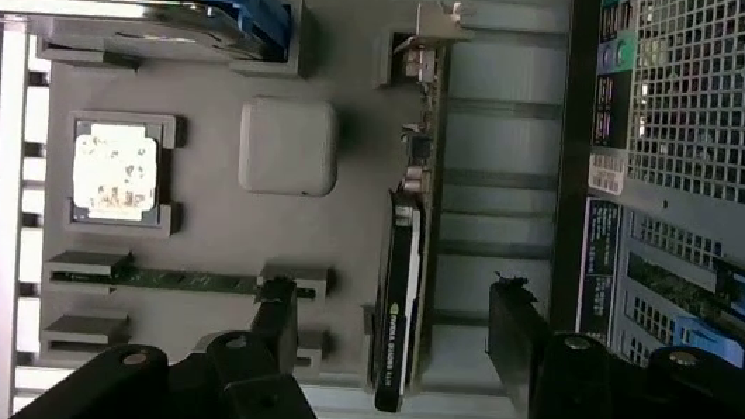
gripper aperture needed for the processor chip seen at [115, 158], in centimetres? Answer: 4.4
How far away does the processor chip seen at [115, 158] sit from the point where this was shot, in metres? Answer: 0.287
